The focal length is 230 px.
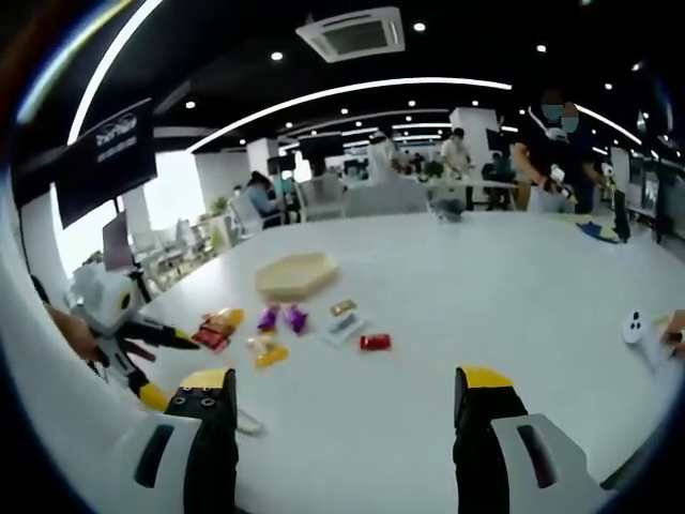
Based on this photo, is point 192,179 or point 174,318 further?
point 192,179

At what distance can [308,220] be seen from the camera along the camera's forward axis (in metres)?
2.33

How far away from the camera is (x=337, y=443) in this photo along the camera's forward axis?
0.17m

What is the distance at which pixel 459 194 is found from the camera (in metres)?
2.53

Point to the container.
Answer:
[294,275]

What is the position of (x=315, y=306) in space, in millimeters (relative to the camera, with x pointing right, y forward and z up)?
(-61, 432, -81)

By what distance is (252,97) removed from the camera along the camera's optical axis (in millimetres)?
3152

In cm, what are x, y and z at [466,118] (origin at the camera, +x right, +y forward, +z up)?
(290.8, 410.7, 358.4)

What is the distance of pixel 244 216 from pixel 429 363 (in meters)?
2.68

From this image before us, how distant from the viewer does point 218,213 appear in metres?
3.84

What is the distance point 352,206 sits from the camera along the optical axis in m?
1.26

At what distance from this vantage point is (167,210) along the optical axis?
375.0cm

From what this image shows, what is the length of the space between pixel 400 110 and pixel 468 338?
620.0 centimetres

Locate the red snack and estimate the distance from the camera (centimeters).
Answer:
[375, 343], 30.0 centimeters

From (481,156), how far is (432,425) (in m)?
5.87

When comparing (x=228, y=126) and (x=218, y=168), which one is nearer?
(x=228, y=126)

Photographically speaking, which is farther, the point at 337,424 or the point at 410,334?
the point at 410,334

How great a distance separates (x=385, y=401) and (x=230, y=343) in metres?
0.28

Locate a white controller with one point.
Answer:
(634, 327)

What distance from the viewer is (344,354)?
0.30 metres
